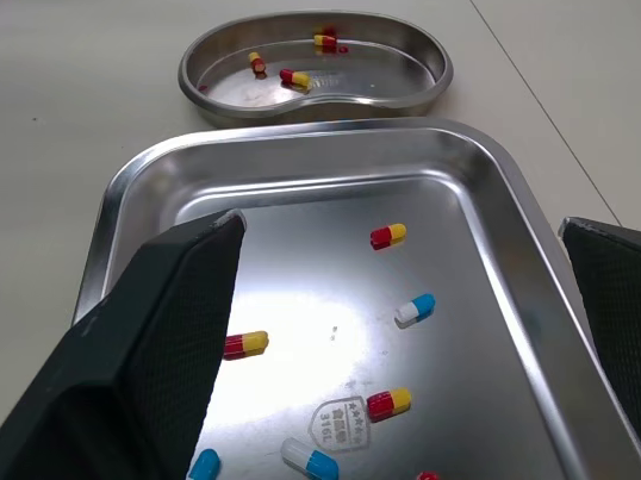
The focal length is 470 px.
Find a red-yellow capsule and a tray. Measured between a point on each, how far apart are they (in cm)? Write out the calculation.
Red-yellow capsule: pixel (254, 57), depth ≈ 32.8 cm
Tray: pixel (389, 69), depth ≈ 33.6 cm
Gap across the image ≈ 9.6 cm
Depth gap = 33.6 - 32.8 = 0.8 cm
Total distance = √(gap across the image² + depth gap²) = √(9.6² + 0.8²) = 9.6 cm
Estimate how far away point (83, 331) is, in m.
0.06
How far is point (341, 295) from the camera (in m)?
0.22
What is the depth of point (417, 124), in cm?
26.6
